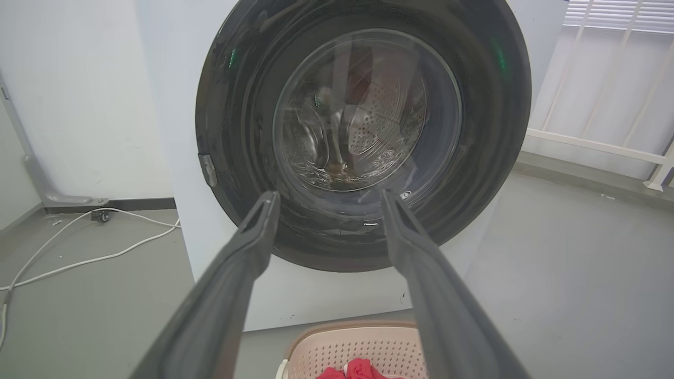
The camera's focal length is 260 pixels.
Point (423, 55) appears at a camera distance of 0.366 metres.
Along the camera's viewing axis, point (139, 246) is 0.851 metres out.
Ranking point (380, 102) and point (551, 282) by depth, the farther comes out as point (551, 282).
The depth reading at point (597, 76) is 1.295 metres.
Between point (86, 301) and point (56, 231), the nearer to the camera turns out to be point (86, 301).
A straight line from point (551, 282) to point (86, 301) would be 1.361 metres long.
